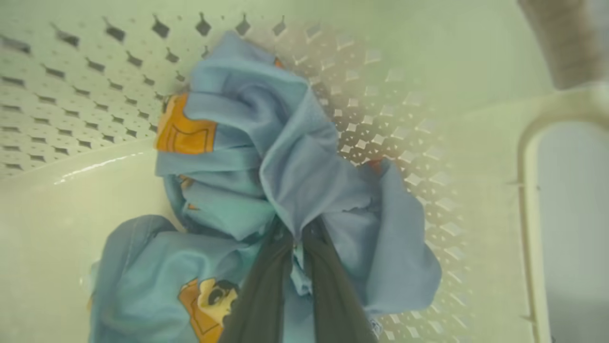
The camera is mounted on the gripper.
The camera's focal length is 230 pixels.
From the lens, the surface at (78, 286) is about 172 millimeters away.
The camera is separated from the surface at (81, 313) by 172 millimeters.
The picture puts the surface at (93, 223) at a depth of 175 millimeters.
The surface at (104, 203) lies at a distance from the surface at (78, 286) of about 68 millimeters.
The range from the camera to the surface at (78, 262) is 173 millimeters.
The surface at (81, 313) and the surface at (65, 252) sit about 50 millimeters from each other.
